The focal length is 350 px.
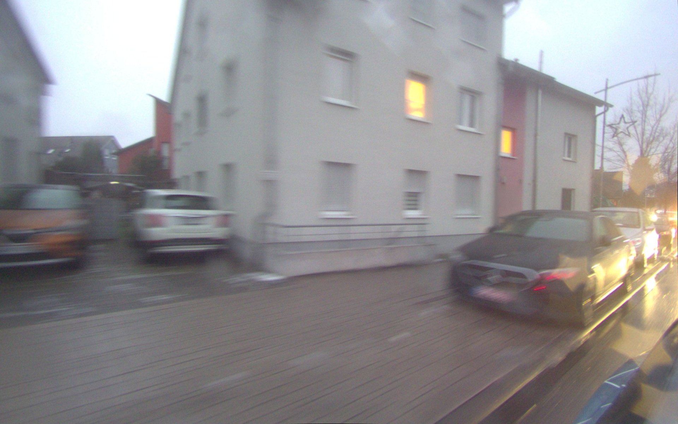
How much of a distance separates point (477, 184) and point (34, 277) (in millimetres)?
11747

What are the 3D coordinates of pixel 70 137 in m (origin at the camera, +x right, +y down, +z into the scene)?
(-41.76, -10.63, 55.46)

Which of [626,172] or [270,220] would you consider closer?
[270,220]

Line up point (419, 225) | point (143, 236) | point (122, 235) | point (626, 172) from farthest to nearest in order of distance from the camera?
point (626, 172) > point (122, 235) > point (419, 225) > point (143, 236)

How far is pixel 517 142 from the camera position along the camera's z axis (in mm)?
13807

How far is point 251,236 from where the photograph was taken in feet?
26.3

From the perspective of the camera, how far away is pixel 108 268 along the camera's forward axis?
690 centimetres

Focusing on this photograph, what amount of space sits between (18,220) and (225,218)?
11.7ft

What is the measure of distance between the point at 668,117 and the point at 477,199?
8582mm

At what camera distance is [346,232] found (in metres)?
7.59

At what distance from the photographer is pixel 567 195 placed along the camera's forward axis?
1806 centimetres

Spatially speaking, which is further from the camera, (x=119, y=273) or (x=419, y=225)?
(x=419, y=225)

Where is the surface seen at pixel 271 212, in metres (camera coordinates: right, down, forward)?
(-1.37, 0.09, 7.64)

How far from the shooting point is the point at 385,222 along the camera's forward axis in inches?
319

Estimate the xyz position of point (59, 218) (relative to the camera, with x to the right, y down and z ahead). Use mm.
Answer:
(-4890, 180, 6237)

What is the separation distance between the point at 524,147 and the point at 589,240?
9904 millimetres

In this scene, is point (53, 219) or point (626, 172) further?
point (626, 172)

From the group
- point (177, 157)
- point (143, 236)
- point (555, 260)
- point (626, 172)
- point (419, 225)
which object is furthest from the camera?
point (177, 157)

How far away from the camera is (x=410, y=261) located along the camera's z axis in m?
8.38

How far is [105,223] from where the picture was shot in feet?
35.4

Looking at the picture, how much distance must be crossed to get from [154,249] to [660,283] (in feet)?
34.5

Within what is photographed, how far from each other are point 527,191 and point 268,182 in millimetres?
12845

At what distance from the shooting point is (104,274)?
20.9 feet
